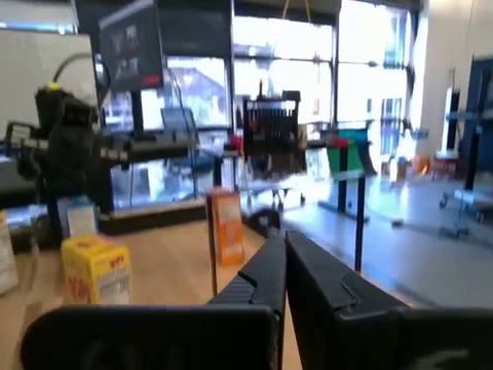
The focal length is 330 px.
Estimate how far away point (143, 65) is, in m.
1.248
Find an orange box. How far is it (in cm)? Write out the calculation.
Location: (224, 211)
Edges: (220, 188), (230, 263)
Size in the image = sqrt((230 - 220)**2 + (263 - 188)**2) = 76 px
Real size ~ 13.1 cm
Distance from the camera = focal length * real size / size in the image = 330 * 13.1 / 76 = 56.9 cm
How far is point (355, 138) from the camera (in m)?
3.328
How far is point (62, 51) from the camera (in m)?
2.877
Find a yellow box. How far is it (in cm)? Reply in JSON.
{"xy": [95, 256], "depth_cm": 33.7}
